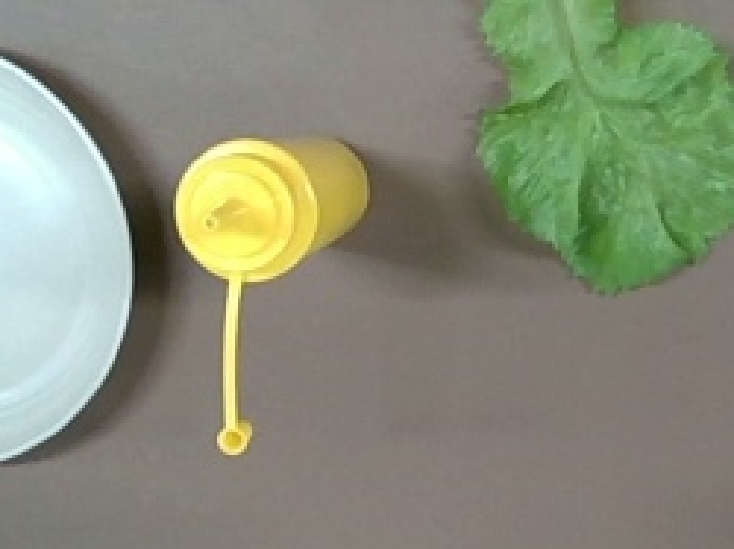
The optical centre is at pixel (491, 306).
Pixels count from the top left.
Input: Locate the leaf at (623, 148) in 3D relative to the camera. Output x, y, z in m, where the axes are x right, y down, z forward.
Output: 0.057, -0.069, 0.491
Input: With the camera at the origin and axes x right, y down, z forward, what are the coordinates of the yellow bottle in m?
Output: -0.074, -0.034, 0.363
